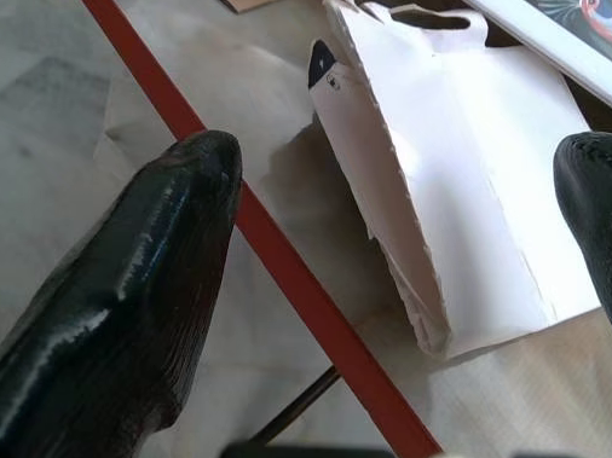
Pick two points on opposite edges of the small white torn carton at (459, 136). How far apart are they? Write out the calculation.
Real size ≈ 10.3 cm
Edges: (404, 7), (541, 329)
Size in the image = √((541 - 404)² + (329 - 7)²) = 350 px
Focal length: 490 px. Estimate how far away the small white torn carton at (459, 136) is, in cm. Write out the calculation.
Distance from the camera = focal length × real size / size in the image = 490 × 10.3 / 350 = 14.4 cm
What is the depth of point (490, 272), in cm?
11.7
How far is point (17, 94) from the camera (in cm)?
102.2
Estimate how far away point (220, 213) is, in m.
0.082
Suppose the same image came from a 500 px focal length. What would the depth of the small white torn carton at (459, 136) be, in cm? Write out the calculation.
Distance from the camera = focal length × real size / size in the image = 500 × 10.3 / 350 = 14.7 cm
